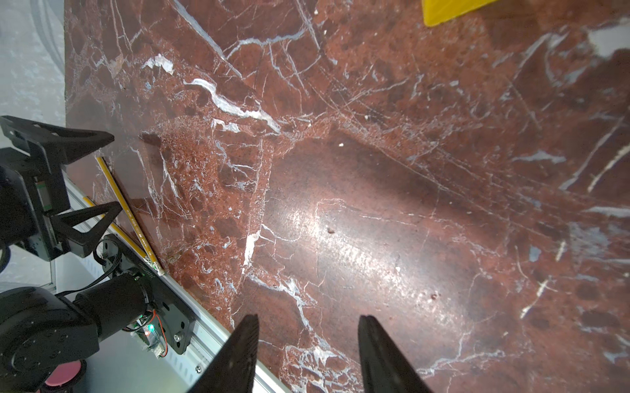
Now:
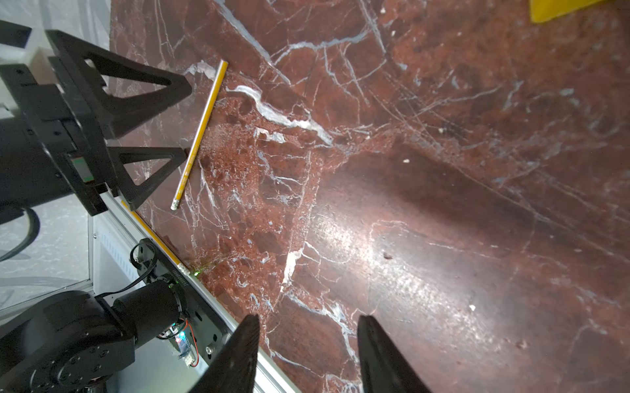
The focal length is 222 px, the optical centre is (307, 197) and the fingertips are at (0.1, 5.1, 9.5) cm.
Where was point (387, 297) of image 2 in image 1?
[332, 268]
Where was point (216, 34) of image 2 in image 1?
[172, 29]
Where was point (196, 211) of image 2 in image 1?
[159, 203]
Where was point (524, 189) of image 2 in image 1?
[430, 164]
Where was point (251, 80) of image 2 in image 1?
[206, 73]
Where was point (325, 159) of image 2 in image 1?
[275, 145]
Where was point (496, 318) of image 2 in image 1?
[416, 276]
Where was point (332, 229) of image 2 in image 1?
[284, 210]
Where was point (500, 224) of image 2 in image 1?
[414, 195]
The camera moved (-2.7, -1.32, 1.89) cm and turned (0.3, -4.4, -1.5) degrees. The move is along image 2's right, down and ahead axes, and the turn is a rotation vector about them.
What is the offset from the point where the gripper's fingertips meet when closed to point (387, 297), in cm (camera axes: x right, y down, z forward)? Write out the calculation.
In image 1: (332, 268)
Lens distortion: small
Without the rotation = (332, 268) rotated by (-0.3, 4.4, 1.5) degrees = (348, 271)
Parallax in x = 348 - 387 = -39 px
Pixels from centre = 348 - 307 = 41 px
Depth = (focal length * move right - pixels from centre * move ahead) / parallax = (222 * (-2.7) - 41 * 1.89) / (-39) = (-599.4 - 77.49) / (-39) = -676.89 / (-39) = 17.4 cm
Right of the camera ~ 6.3 cm
Down from the camera ~ 7.3 cm
From the fingertips = (right, down, depth) - fingertips = (6.3, 7.3, 17.4) - (0.1, 5.1, 9.5) = (6.2, 2.2, 7.9) cm
Between the fingers? no
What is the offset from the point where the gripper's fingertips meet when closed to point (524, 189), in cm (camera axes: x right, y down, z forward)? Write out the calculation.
In image 1: (430, 164)
Lens distortion: small
Without the rotation = (430, 164) rotated by (-0.3, 4.4, 1.5) degrees = (454, 167)
Parallax in x = 454 - 524 = -70 px
Pixels from centre = 454 - 307 = 147 px
Depth = (focal length * move right - pixels from centre * move ahead) / parallax = (222 * (-2.7) - 147 * 1.89) / (-70) = (-599.4 - 277.83) / (-70) = -877.23 / (-70) = 12.5 cm
Right of the camera = (x - centre x) * depth / focal length = (524 - 307) * 12.5 / 222 = 12.2 cm
Down from the camera = (y - centre y) * depth / focal length = (189 - 197) * 12.5 / 222 = -0.5 cm
From the fingertips = (right, down, depth) - fingertips = (12.2, -0.5, 12.5) - (0.1, 5.1, 9.5) = (12.1, -5.6, 3.0) cm
Between the fingers? no
